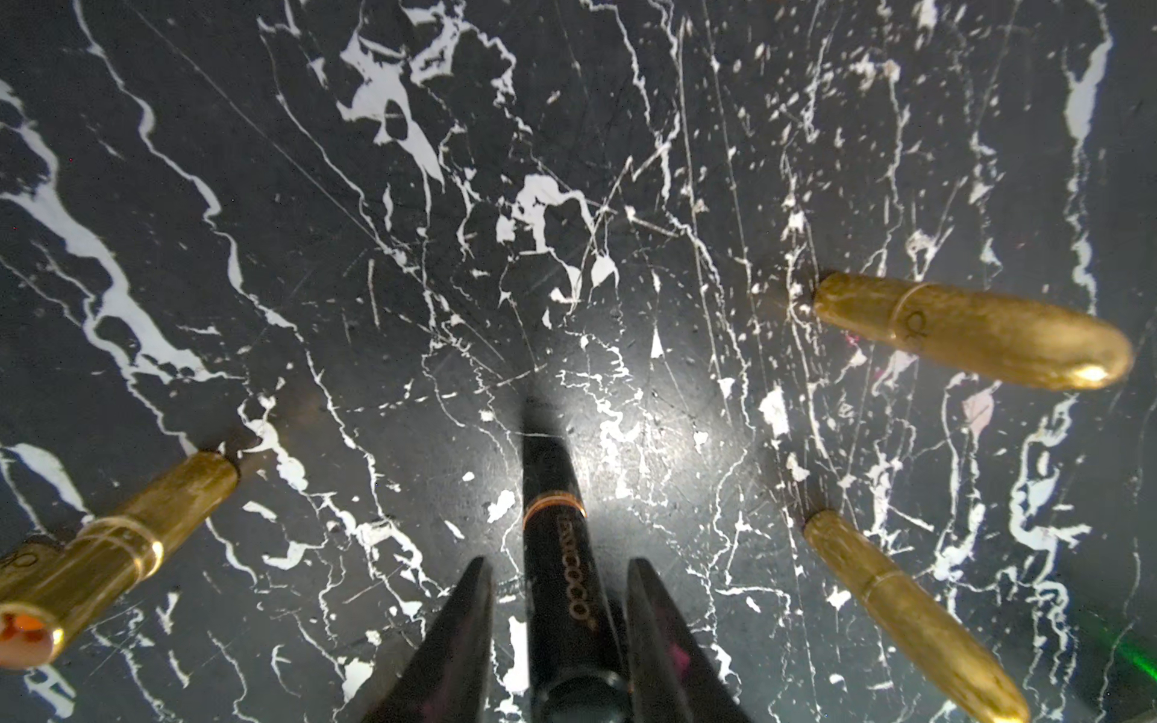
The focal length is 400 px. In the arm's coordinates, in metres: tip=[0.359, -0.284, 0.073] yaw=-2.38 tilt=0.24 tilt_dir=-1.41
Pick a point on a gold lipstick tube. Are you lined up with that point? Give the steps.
Gold lipstick tube: at (1026, 342)
Going straight down, the gripper lands at: (566, 581)
Offset right in the image ≈ 0.100 m
Offset up in the image ≈ 0.051 m
Image right, in the arm's axes = (cos(yaw), sin(yaw)) = (cos(-2.38), sin(-2.38)) = (-0.724, -0.690)
Image up, in the arm's axes = (-sin(yaw), cos(yaw)) = (0.690, -0.724)
Move = offset right × image right + offset up × image up = 0.100 × (-0.724, -0.690) + 0.051 × (0.690, -0.724) = (-0.037, -0.106) m
Target = tip + move = (0.359, -0.284) + (-0.037, -0.106) = (0.322, -0.390) m
Distance to move = √((-0.037)² + (-0.106)²) = 0.112 m
Lined up (within 0.02 m)? 0.112 ≥ 0.02, so no
